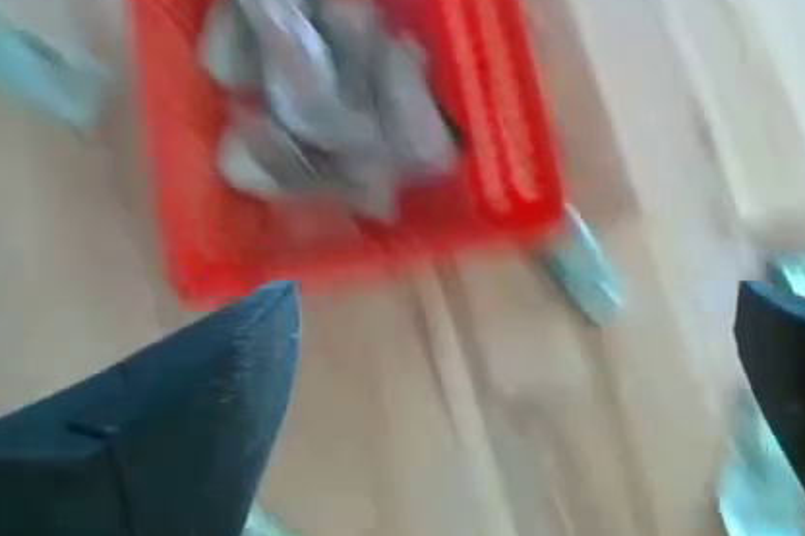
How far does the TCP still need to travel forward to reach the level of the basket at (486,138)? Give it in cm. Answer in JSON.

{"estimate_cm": 12}

